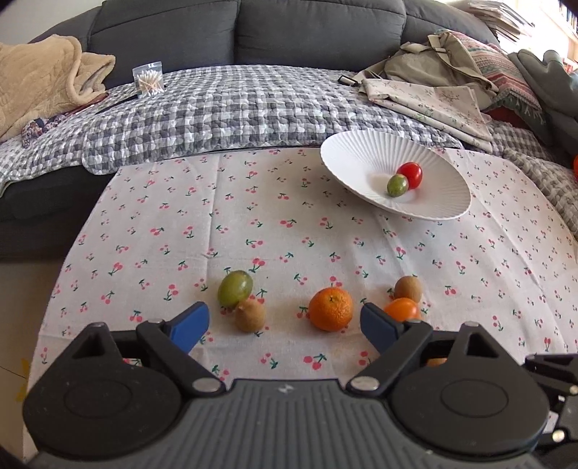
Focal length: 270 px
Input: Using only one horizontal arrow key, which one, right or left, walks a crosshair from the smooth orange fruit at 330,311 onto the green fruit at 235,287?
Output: left
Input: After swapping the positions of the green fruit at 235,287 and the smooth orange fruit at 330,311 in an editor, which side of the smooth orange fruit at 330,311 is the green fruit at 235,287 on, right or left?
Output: right
